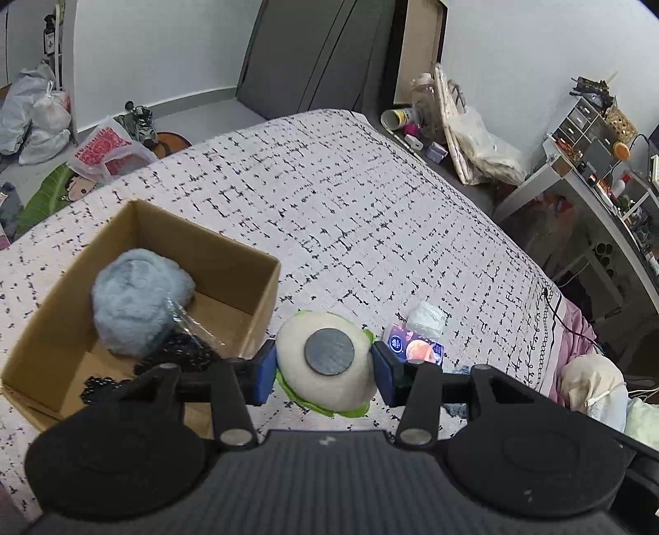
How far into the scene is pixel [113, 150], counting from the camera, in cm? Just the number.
78.1
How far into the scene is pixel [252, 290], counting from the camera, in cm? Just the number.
27.1
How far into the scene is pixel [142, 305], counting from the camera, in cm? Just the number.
20.3
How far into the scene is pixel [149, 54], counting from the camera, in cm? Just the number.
85.5
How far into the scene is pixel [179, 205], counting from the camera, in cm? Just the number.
35.4
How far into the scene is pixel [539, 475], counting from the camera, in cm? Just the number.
3.9
